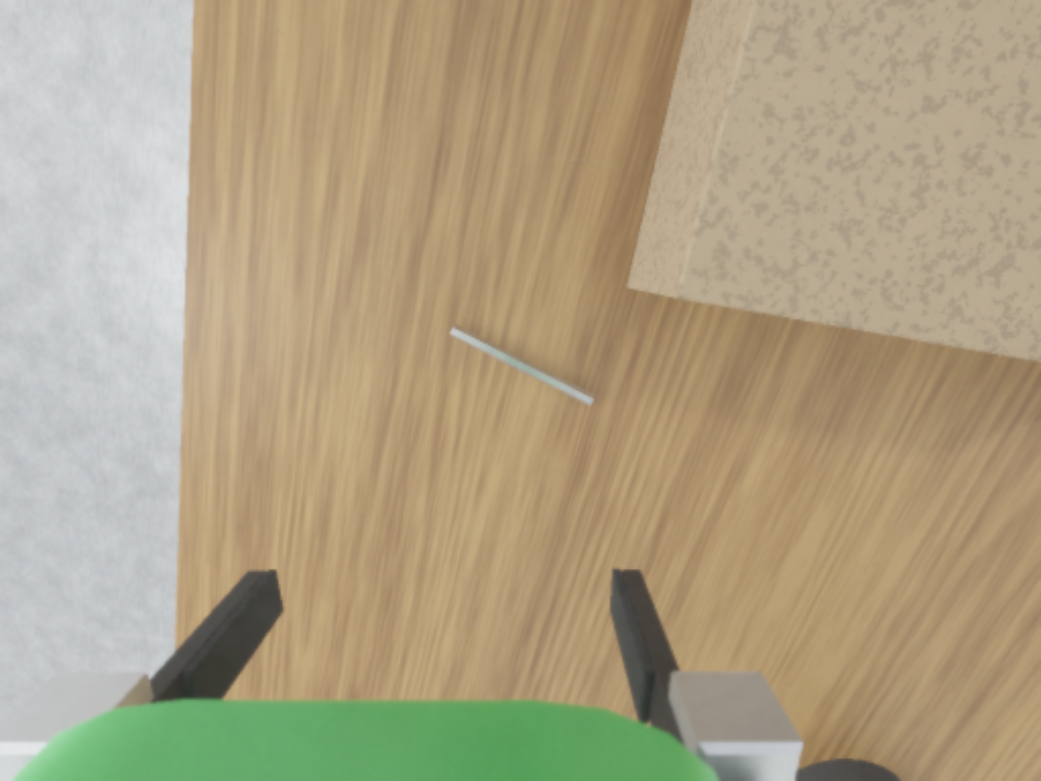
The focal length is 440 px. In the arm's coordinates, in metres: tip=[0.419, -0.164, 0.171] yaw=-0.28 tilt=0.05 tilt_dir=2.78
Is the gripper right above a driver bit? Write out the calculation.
Driver bit: at (521, 365)
Where the gripper would land: (496, 422)
Error right in the image ~ 0.014 m
Error up in the image ~ 0.032 m
Image right, in the arm's axes = (cos(yaw), sin(yaw)) = (cos(-0.28), sin(-0.28)) = (0.961, -0.276)
Image up, in the arm's axes = (-sin(yaw), cos(yaw)) = (0.276, 0.961)
Move = error right * image right + error up * image up = 0.014 * (0.961, -0.276) + 0.032 * (0.276, 0.961) = (0.022, 0.027) m
New position = tip + move = (0.419, -0.164) + (0.022, 0.027) = (0.441, -0.137) m
Length of the move = sqrt(0.022**2 + 0.027**2) = 0.035 m
Lined up (within 0.02 m)? 0.035 >= 0.02, so no
